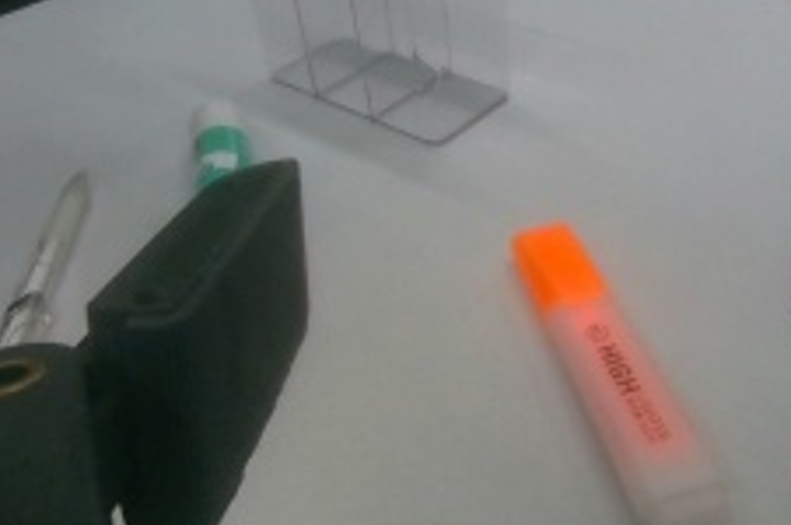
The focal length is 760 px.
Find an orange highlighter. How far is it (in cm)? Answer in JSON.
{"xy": [670, 477], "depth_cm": 19.7}
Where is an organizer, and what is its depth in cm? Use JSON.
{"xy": [407, 43], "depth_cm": 34.2}
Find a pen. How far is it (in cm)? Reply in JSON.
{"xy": [29, 316], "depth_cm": 26.9}
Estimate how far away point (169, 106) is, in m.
0.403
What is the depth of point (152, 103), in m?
0.406
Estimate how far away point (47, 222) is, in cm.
32.6
